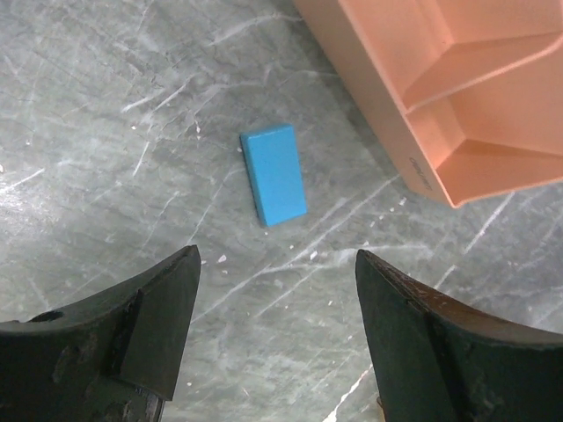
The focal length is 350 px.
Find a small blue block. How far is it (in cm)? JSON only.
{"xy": [270, 149], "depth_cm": 19.9}
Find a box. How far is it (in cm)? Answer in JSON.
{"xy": [454, 81], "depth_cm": 17.9}
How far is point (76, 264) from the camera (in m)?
0.193
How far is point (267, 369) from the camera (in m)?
0.274
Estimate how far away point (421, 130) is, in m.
0.248
